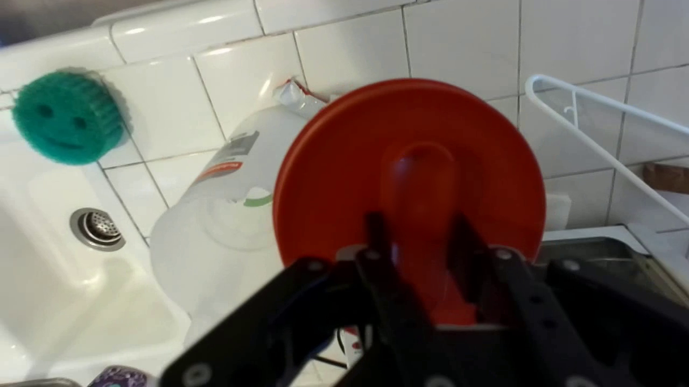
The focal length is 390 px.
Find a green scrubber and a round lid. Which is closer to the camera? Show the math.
Green scrubber: pixel (67, 117), depth: about 42.2 cm
Round lid: pixel (329, 172), depth: about 15.7 cm
Compare the depths: 15.7 < 42.2
Closer: round lid
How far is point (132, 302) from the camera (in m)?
0.83
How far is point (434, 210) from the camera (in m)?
0.15
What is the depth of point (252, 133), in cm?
37.9
